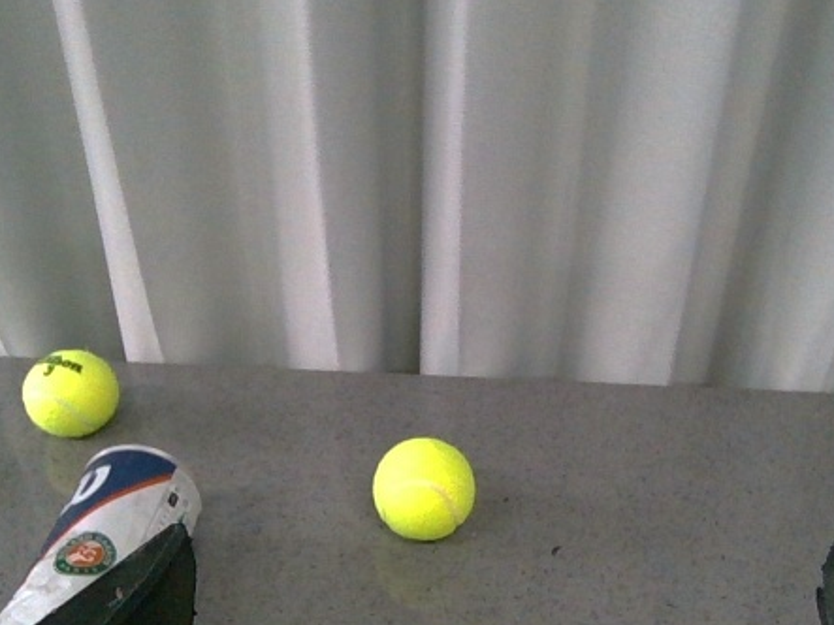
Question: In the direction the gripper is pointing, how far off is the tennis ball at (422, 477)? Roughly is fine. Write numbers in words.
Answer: thirty-one centimetres

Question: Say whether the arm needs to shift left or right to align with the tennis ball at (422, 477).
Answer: left

